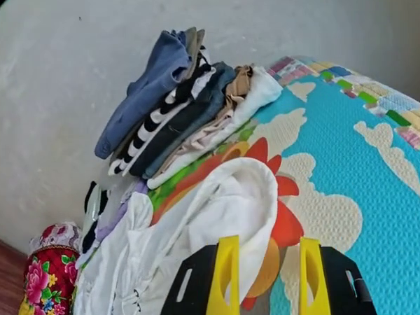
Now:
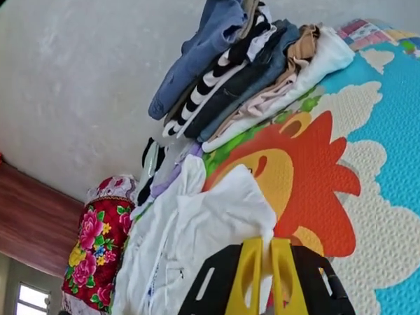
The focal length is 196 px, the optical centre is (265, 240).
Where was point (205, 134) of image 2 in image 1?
[150, 171]
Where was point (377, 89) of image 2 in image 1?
[302, 114]
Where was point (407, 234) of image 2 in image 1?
[343, 213]
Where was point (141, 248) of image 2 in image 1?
[92, 294]
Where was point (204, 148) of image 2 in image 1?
[149, 185]
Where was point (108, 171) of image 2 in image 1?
[51, 219]
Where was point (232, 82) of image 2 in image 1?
[176, 119]
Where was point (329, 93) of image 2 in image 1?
[262, 123]
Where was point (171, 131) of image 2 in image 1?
[117, 169]
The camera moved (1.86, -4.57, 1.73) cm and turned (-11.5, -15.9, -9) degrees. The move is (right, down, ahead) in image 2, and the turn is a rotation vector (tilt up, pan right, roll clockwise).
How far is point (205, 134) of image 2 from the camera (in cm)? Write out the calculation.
In image 1: (150, 171)
Lens distortion: too large to triangulate
Depth ~ 51.5 cm
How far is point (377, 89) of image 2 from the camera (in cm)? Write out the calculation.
In image 1: (302, 114)
Lens distortion: too large to triangulate
Depth ~ 21.9 cm
